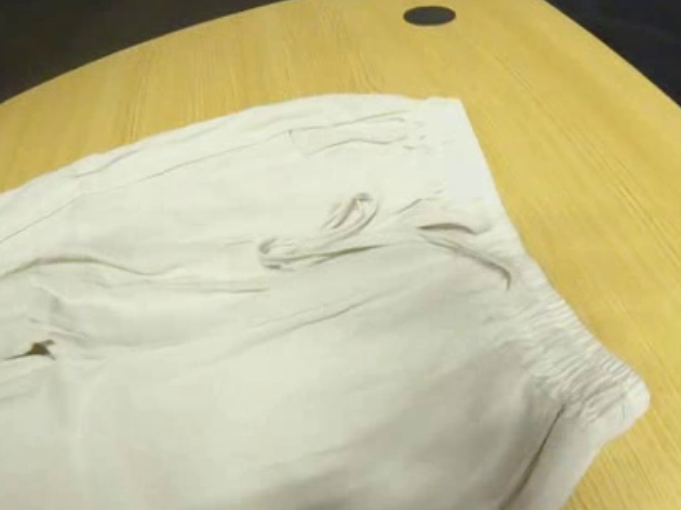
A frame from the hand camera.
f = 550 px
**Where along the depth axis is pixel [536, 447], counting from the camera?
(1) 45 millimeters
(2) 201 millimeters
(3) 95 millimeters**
(2) 201 millimeters

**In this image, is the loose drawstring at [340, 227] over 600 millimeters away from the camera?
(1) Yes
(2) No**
(2) No

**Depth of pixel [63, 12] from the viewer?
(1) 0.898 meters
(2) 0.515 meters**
(2) 0.515 meters

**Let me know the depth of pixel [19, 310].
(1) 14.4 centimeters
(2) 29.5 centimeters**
(2) 29.5 centimeters

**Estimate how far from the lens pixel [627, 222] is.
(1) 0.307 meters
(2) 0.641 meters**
(1) 0.307 meters

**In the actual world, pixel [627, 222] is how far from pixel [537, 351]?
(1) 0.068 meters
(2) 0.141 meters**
(2) 0.141 meters

